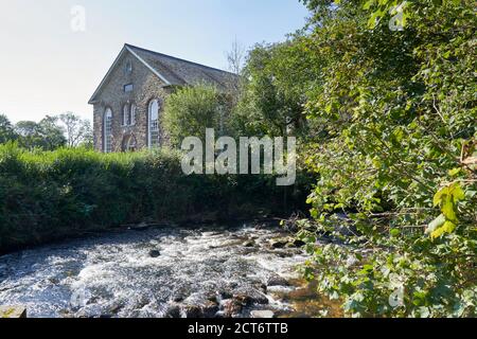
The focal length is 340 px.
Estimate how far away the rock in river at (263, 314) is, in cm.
523.0
